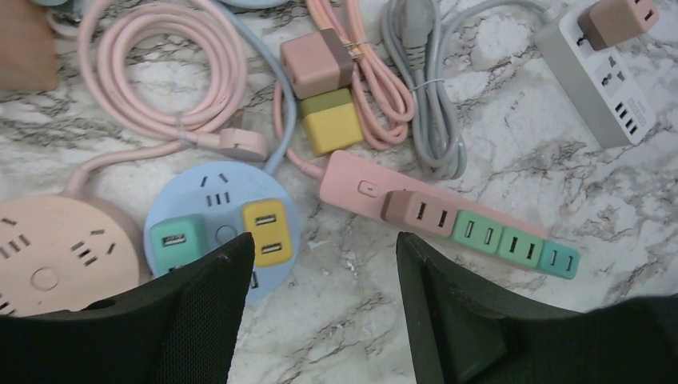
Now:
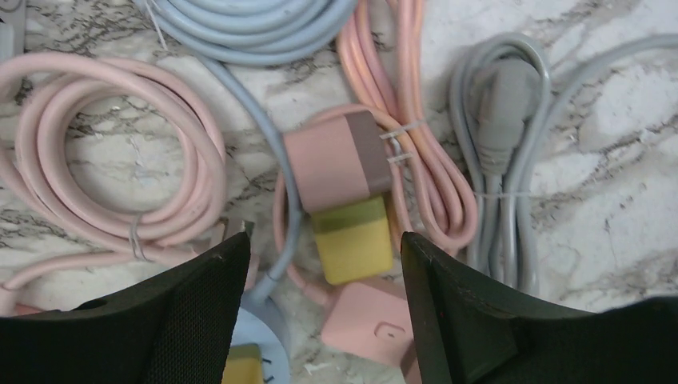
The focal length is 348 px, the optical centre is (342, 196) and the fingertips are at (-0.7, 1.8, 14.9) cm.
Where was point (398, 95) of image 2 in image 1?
[348, 28]
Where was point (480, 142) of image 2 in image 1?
[404, 47]
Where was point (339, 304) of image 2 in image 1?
[329, 167]
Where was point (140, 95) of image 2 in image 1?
[183, 24]
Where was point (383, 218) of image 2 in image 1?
[350, 102]
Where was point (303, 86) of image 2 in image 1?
[285, 29]
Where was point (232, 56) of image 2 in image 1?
[241, 0]
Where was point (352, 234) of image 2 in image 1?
[332, 113]
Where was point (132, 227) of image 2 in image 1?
[177, 117]
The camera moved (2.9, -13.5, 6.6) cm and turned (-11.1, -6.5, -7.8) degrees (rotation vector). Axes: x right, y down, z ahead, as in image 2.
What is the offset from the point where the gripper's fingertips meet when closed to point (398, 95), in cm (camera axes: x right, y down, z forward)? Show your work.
Same point in image 1: (348, 28)
Lens distortion: small
With the camera's turn undone = (348, 28) rotated by (11.1, 6.5, 7.8) degrees = (422, -62)
Shift in y = -62 - 95 = -157 px
Pixels from centre = -62 - 196 = -258 px
Depth = (focal length · move down - pixels from centre · move ahead) / shift = (348 · (-13.5) - (-258) · 6.6) / (-157) = (-4698 - (-1702.8)) / (-157) = -2995.2 / (-157) = 19.1 cm
Right of the camera = (x - centre x) · depth / focal length = (398 - 342) · 19.1 / 348 = 3.1 cm
Down from the camera = (y - centre y) · depth / focal length = (95 - 196) · 19.1 / 348 = -5.5 cm
Offset = (right, down, depth) - fingertips = (3.1, -5.5, 19.1) - (-0.7, 1.8, 14.9) = (3.8, -7.3, 4.2) cm
Between the fingers? no
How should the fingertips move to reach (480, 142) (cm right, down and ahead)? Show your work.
Same point in image 1: (404, 47)
Lens distortion: small
With the camera's turn undone = (404, 47) rotated by (11.1, 6.5, 7.8) degrees = (483, -33)
Shift in y = -33 - 142 = -175 px
Pixels from centre = -33 - 196 = -229 px
Depth = (focal length · move down - pixels from centre · move ahead) / shift = (348 · (-13.5) - (-229) · 6.6) / (-175) = (-4698 - (-1511.4)) / (-175) = -3186.6 / (-175) = 18.2 cm
Right of the camera = (x - centre x) · depth / focal length = (480 - 342) · 18.2 / 348 = 7.2 cm
Down from the camera = (y - centre y) · depth / focal length = (142 - 196) · 18.2 / 348 = -2.8 cm
Offset = (right, down, depth) - fingertips = (7.2, -2.8, 18.2) - (-0.7, 1.8, 14.9) = (7.9, -4.6, 3.3) cm
Between the fingers? no
